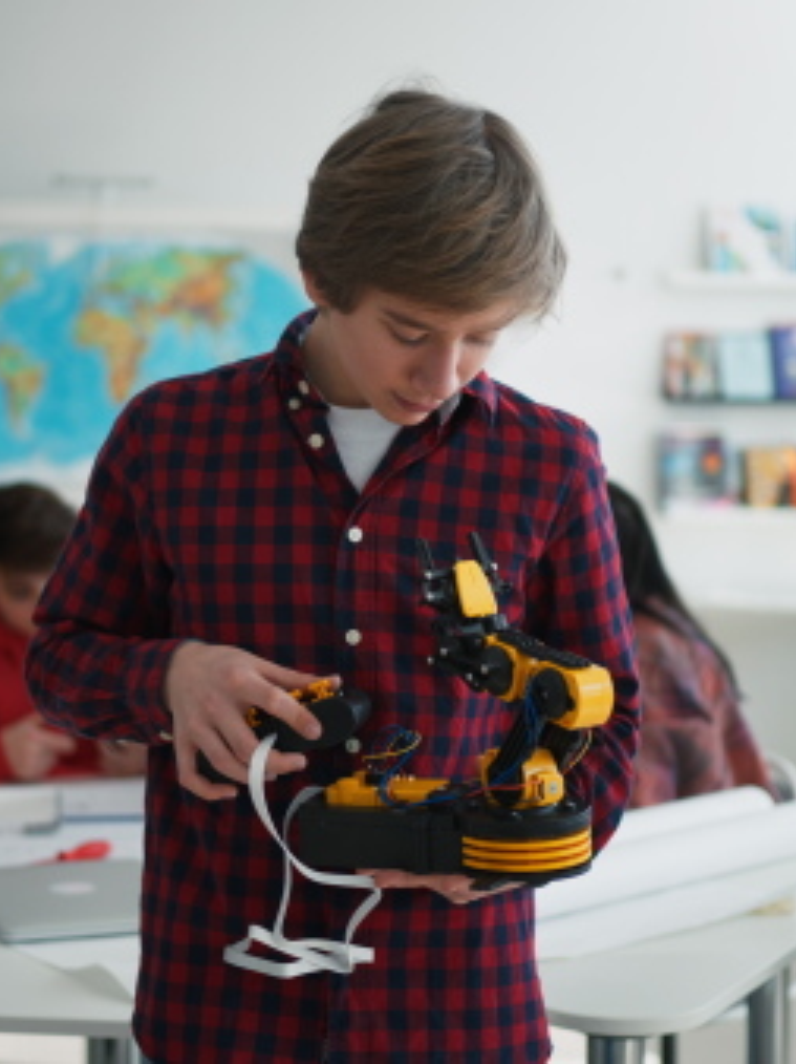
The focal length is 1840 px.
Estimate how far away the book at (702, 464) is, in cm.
593.4
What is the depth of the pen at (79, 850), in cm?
218.2
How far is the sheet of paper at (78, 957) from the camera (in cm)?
179.7
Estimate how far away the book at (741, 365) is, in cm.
592.2
